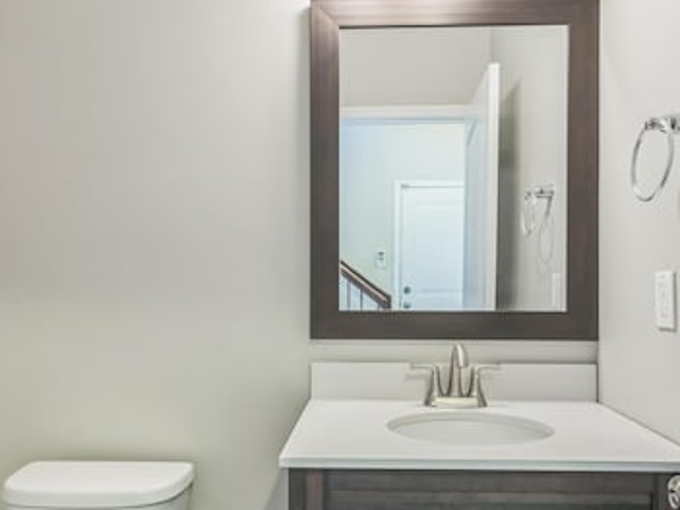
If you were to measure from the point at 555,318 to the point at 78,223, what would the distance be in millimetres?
1332

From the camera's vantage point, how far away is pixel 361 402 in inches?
65.8

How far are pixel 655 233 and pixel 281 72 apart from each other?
1035 mm

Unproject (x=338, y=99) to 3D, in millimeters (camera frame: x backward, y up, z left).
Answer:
(-1743, 417, 4)

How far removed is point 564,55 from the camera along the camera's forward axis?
1.72 metres

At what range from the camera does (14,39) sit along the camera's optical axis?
1812mm

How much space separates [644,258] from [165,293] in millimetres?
1216

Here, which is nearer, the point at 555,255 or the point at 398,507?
the point at 398,507

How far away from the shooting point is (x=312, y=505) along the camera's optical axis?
1.17 meters

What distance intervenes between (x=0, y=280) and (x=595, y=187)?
5.42 feet

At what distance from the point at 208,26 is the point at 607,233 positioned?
121cm

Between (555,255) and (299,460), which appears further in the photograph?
(555,255)

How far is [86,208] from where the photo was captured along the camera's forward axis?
178 centimetres

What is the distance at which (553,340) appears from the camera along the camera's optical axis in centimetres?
170

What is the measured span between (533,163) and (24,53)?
1433 mm

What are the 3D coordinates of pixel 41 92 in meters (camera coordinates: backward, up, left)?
(-1.80, 0.45, 0.82)

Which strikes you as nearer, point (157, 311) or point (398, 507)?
point (398, 507)

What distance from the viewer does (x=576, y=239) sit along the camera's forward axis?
1.69 m

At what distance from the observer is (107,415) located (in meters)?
1.76

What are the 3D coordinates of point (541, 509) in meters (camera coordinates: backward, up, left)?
(-1.14, -0.47, -0.37)

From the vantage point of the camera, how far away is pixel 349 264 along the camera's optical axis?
5.67 feet
